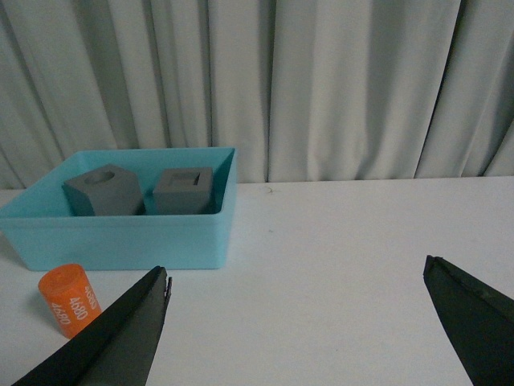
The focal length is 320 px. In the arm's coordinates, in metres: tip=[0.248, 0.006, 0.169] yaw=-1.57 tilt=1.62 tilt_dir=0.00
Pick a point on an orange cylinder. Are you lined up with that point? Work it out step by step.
Orange cylinder: pixel (65, 287)
Going straight down, the gripper lands: below the image
Gap right in the image ≈ -0.221 m
Gap up in the image ≈ 0.180 m
Image right, in the arm's axes = (cos(yaw), sin(yaw)) = (cos(-1.57), sin(-1.57)) = (0.001, -1.000)
Image up, in the arm's axes = (-sin(yaw), cos(yaw)) = (1.000, 0.001)
Move = gap right × image right + gap up × image up = -0.221 × (0.001, -1.000) + 0.180 × (1.000, 0.001) = (0.180, 0.221) m
Target = tip + move = (0.248, 0.006) + (0.180, 0.221) = (0.428, 0.227) m
Length of the move = √(0.180² + 0.221²) = 0.285 m
Lined up (within 0.02 m)? 0.285 ≥ 0.02, so no
